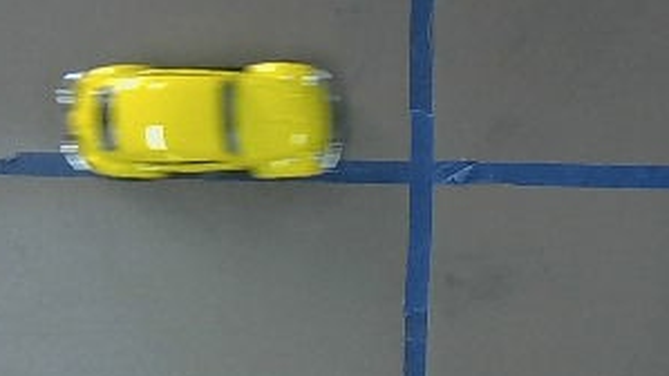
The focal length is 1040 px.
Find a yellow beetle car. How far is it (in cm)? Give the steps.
Position in the image: (146, 121)
Opposite edges: (66, 120), (336, 120)
Size in the image = 336 − 66 = 270 px
Real size ≈ 11.4 cm
Distance from the camera = focal length × real size / size in the image = 1040 × 11.4 / 270 = 43.9 cm
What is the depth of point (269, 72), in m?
0.439
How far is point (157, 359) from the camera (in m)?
0.468
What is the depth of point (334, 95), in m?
0.455
